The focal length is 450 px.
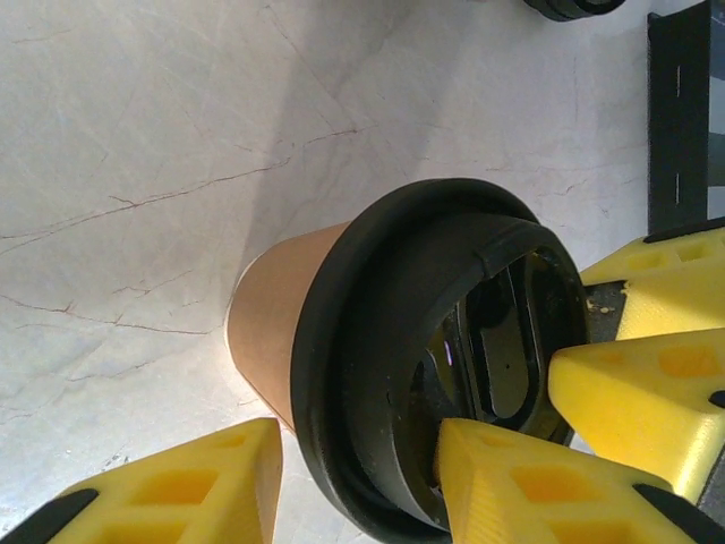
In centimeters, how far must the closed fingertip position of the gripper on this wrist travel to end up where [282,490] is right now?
11.1

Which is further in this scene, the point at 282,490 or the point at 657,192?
the point at 657,192

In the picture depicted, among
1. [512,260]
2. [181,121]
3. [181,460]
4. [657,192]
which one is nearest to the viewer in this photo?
[181,460]

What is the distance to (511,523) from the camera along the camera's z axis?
5.5 centimetres

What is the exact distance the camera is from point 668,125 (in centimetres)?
34.3

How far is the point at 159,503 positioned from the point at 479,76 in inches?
9.62

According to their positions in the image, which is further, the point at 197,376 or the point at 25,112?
the point at 197,376

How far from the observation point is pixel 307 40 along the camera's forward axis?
181 mm

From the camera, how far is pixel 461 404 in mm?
103

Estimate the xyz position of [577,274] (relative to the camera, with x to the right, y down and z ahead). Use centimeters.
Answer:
(5.6, 0.0, 11.2)

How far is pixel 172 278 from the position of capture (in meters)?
0.156

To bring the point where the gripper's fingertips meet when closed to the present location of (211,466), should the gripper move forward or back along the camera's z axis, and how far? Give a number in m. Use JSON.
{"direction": "back", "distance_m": 0.023}

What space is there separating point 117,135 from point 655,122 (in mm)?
385

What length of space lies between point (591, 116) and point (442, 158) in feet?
0.500

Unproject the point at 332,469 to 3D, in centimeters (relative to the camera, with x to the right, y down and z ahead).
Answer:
(-0.5, 3.8, 8.6)

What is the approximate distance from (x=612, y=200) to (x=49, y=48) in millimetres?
344

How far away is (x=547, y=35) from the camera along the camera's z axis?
273mm

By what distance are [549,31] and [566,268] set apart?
235 mm

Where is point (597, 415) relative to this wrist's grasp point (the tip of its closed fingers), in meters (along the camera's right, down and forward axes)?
(0.054, -0.003, 0.007)

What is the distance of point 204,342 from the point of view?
163mm

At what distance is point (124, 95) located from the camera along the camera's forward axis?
14.4cm

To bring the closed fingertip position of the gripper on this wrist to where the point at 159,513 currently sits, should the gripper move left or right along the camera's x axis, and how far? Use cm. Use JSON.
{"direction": "left", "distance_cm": 2.7}

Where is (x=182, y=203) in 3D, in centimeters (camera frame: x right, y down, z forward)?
(-6.1, -2.5, 15.7)

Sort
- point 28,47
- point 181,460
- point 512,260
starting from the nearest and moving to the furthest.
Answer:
point 181,460
point 512,260
point 28,47

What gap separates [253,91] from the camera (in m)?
0.169

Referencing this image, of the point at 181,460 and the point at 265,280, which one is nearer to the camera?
the point at 181,460
